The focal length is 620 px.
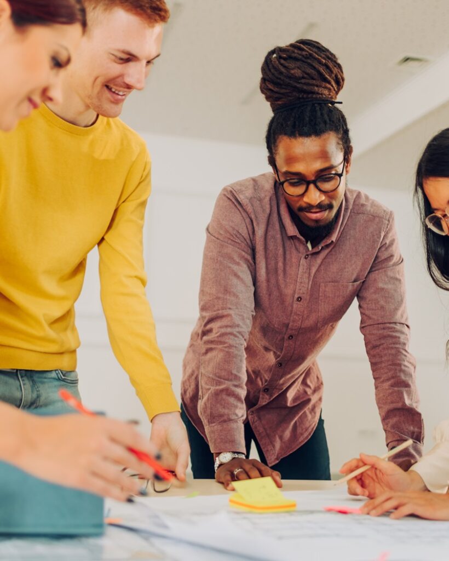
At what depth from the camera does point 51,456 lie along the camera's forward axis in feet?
1.77

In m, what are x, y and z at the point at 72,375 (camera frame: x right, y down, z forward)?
(-0.32, 0.20, 1.31)

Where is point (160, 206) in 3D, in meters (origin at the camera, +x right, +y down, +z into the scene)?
(-0.44, -0.51, 4.30)

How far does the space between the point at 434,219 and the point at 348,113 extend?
2.72 metres

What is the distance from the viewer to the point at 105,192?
4.37 ft

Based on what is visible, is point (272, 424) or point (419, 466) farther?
point (272, 424)

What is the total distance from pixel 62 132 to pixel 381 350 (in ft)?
2.92

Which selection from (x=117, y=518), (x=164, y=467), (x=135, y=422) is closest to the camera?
(x=135, y=422)

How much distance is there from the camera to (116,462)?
1.86 feet

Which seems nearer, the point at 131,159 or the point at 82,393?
the point at 131,159

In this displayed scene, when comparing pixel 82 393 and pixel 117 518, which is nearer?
pixel 117 518

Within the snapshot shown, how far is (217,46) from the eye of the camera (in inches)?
125

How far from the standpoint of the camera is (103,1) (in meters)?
1.17

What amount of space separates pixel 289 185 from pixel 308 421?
664 millimetres

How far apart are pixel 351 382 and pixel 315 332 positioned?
312 cm

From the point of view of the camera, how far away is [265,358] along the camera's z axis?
1.64m

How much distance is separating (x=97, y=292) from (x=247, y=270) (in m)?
2.72

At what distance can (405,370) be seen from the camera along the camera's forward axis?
1.46 m

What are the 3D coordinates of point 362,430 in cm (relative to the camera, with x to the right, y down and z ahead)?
(102, 111, 458)

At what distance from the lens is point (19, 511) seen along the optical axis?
0.69 meters

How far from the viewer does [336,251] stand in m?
1.57

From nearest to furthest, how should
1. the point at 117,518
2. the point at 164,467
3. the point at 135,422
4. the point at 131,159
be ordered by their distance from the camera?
the point at 135,422 → the point at 117,518 → the point at 164,467 → the point at 131,159

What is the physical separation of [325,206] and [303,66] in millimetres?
359
